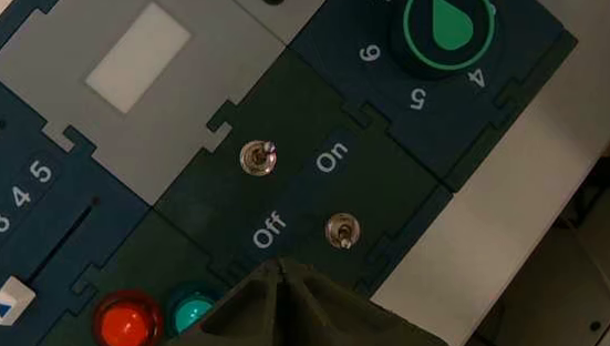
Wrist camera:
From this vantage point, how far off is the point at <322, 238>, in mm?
234
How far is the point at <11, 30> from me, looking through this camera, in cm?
21
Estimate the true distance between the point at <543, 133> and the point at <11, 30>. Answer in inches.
13
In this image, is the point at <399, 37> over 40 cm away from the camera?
Nope.
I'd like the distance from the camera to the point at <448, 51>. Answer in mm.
225
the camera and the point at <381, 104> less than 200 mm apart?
Nope.
